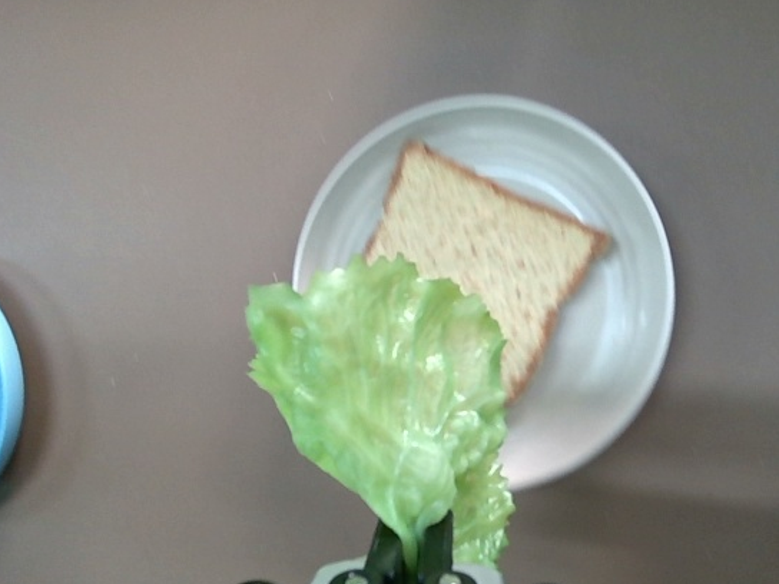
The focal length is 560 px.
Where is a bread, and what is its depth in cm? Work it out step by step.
Pixel: (514, 252)
Edge pixels: (382, 216), (556, 316)
Size in the image = √((556 − 382)² + (316 − 216)²) = 201 px
Physical size ≈ 10.4 cm
Distance = focal length × physical size ÷ size in the image = 560 × 10.4 ÷ 201 = 29.0 cm
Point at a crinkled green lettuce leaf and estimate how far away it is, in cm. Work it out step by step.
Pixel: (377, 361)
Edge pixels: (371, 266), (386, 524)
Size in the image = √((386 − 371)² + (524 − 266)²) = 258 px
Physical size ≈ 6.8 cm
Distance = focal length × physical size ÷ size in the image = 560 × 6.8 ÷ 258 = 14.8 cm
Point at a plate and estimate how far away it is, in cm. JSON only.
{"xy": [590, 388], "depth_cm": 27.9}
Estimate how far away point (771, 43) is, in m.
0.264
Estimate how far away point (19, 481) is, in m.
0.411
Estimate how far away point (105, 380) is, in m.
0.384
